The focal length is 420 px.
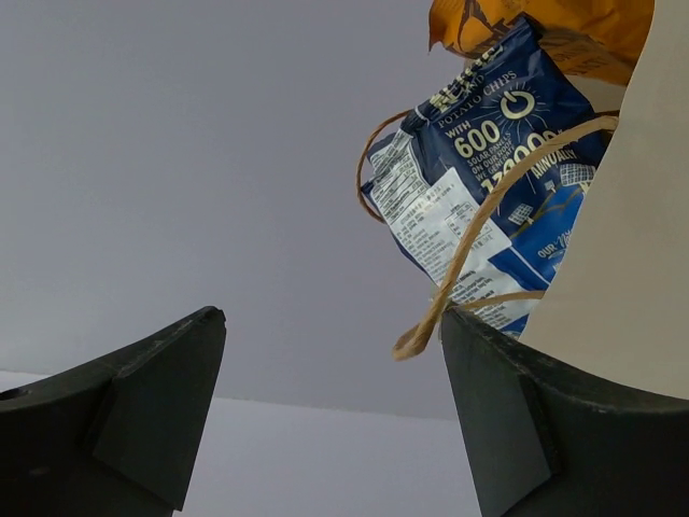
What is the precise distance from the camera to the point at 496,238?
0.713 ft

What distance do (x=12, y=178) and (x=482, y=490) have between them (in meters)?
0.58

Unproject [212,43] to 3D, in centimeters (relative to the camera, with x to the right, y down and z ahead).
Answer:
(-13.1, -21.5, 40.7)

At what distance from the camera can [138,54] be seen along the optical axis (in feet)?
1.35

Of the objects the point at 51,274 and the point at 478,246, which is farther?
the point at 51,274

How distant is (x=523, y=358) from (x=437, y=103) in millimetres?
169

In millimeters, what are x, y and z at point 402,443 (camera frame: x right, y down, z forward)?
(74, 242, 569)

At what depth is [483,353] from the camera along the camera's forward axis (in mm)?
105

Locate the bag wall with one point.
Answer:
(635,248)

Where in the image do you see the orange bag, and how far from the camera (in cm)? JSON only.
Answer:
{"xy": [560, 26], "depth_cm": 18.0}

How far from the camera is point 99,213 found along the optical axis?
48.6cm

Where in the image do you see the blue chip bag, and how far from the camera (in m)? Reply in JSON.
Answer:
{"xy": [484, 173], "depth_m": 0.213}

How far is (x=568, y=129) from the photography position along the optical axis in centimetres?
18.7

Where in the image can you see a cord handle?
(466, 242)

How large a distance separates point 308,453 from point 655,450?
543mm

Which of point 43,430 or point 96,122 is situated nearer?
point 43,430

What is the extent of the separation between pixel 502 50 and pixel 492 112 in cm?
2.8

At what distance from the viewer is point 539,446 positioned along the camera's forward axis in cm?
7.5

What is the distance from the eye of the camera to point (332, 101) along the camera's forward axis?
0.43m

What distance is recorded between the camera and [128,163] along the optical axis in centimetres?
45.8

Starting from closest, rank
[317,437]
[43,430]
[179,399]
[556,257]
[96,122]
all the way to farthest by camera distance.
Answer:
[43,430] < [179,399] < [556,257] < [96,122] < [317,437]
